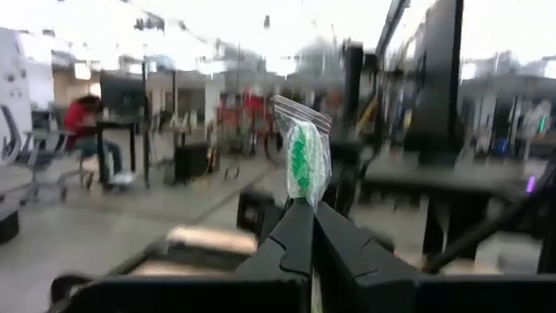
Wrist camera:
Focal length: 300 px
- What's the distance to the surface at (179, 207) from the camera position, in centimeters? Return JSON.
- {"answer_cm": 332.0}
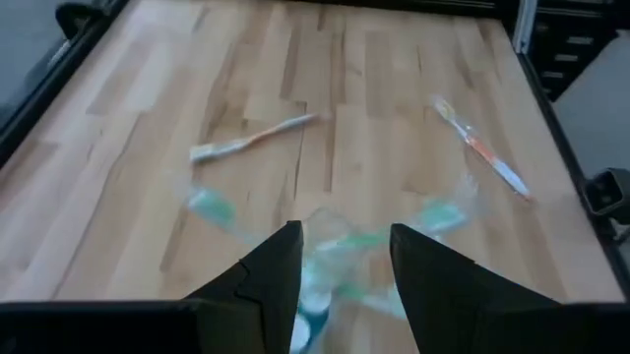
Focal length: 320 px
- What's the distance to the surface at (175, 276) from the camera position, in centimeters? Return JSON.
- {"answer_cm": 32.6}
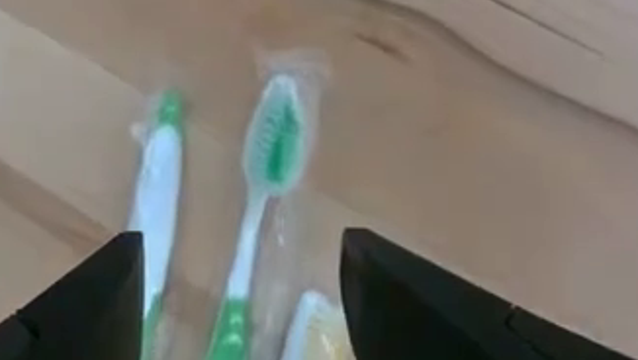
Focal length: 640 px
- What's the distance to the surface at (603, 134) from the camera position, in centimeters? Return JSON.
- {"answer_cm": 19.1}
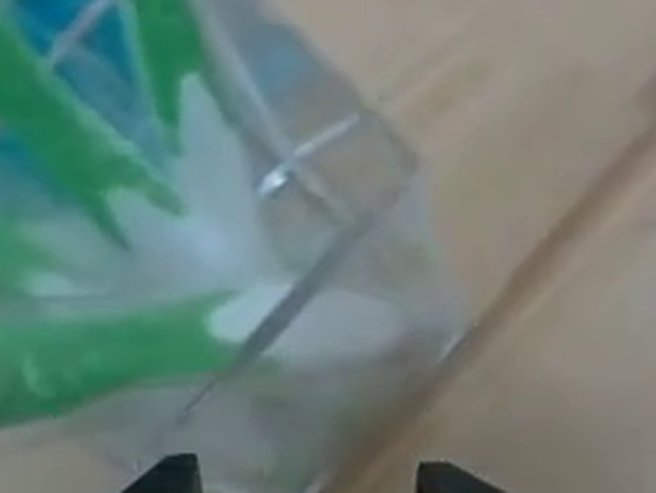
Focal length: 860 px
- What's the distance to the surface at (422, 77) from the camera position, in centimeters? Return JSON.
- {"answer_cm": 20.4}
